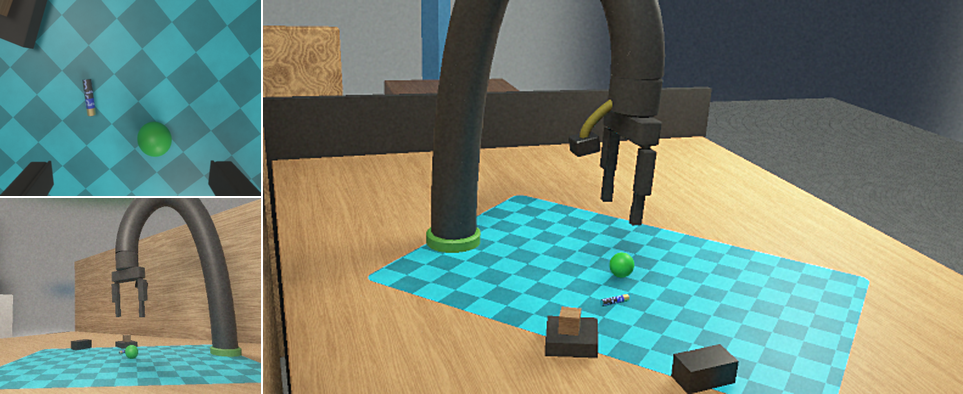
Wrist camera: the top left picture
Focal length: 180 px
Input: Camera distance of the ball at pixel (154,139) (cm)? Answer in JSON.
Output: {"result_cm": 19.0}
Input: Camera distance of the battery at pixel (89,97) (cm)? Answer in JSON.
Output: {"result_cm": 21.1}
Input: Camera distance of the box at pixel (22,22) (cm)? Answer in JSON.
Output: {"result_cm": 18.7}
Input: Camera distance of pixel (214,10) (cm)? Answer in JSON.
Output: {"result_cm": 20.2}
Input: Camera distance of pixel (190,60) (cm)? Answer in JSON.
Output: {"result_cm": 21.2}
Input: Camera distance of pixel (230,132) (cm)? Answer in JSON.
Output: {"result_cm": 22.7}
